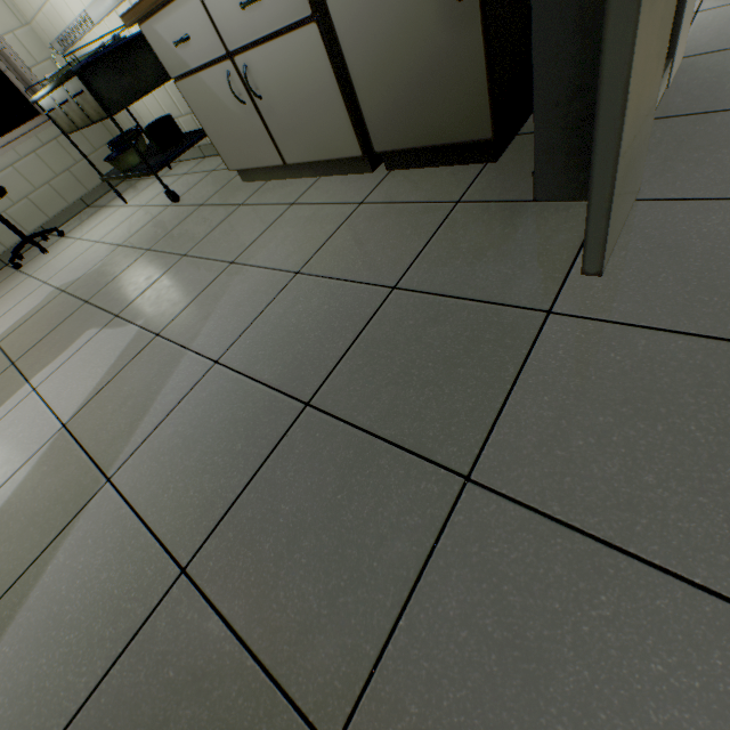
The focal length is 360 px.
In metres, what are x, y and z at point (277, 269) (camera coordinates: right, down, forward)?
(-0.39, -0.42, 1.63)

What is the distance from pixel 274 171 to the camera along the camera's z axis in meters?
2.32

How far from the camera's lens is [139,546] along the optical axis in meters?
0.96

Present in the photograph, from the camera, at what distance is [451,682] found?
58cm

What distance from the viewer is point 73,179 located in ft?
12.9

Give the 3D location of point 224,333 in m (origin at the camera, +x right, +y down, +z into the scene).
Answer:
(-0.56, -0.13, 1.46)

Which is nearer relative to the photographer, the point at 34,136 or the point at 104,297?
the point at 104,297

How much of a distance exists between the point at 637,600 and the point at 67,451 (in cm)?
171

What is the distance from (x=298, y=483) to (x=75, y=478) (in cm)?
88

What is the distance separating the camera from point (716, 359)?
0.74 metres

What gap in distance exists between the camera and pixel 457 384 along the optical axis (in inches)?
36.3

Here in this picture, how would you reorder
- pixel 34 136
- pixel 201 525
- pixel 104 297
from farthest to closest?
1. pixel 34 136
2. pixel 104 297
3. pixel 201 525

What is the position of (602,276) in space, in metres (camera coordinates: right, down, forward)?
(0.63, -0.23, 0.97)

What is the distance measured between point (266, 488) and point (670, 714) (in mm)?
812

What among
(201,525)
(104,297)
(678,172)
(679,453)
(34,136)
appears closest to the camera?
(679,453)

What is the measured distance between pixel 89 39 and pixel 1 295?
7.59 feet

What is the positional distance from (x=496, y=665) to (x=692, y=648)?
272 mm

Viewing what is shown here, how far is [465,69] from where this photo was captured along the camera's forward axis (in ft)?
4.21

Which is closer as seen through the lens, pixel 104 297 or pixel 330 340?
pixel 330 340

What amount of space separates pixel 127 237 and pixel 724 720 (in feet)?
11.6

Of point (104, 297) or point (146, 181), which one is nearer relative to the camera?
point (104, 297)

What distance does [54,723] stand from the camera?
0.76m

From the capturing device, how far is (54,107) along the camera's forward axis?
2.78 meters
